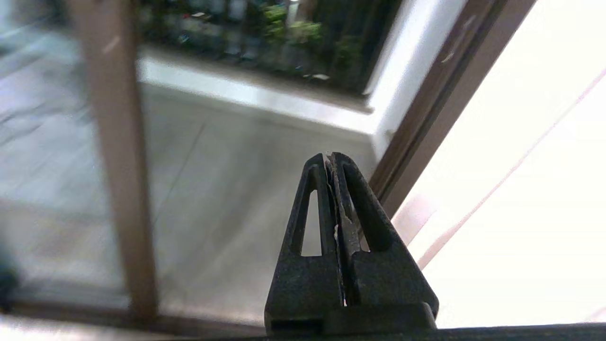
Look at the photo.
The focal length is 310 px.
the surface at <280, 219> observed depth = 1.61 m
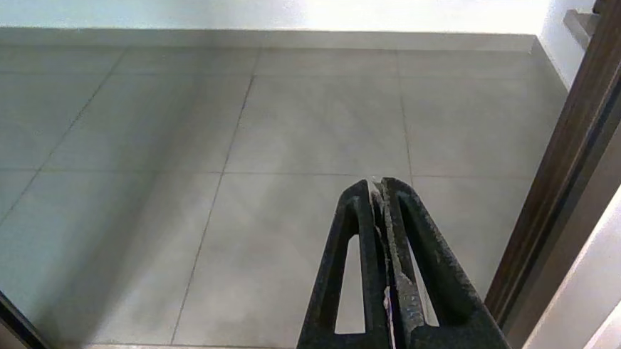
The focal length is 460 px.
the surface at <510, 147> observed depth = 1.53 m
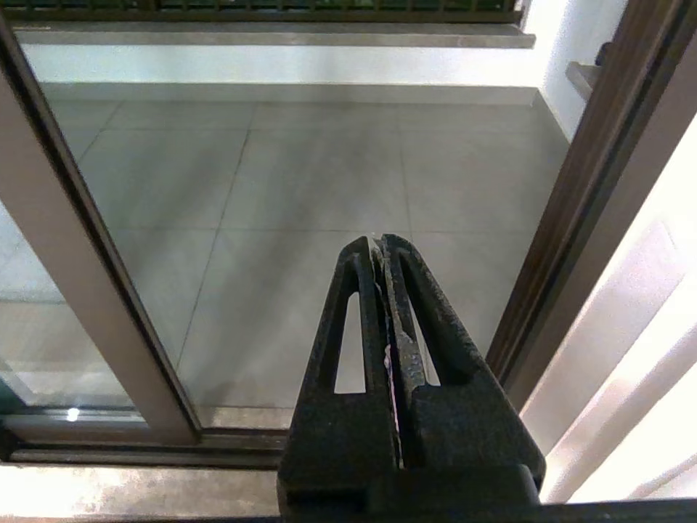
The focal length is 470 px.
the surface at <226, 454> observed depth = 1.11 m
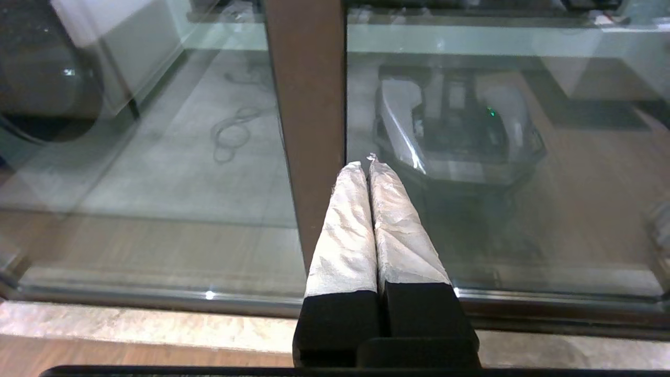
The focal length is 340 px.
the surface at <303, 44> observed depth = 0.21 m
